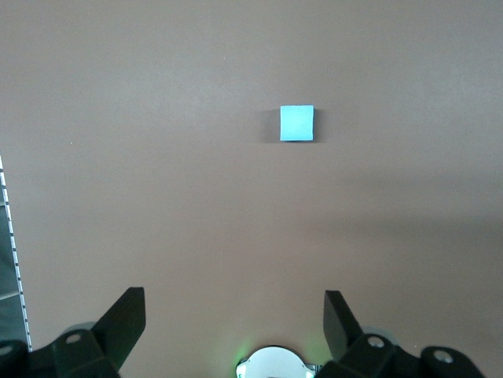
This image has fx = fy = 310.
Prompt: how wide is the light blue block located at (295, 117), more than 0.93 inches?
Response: Yep.

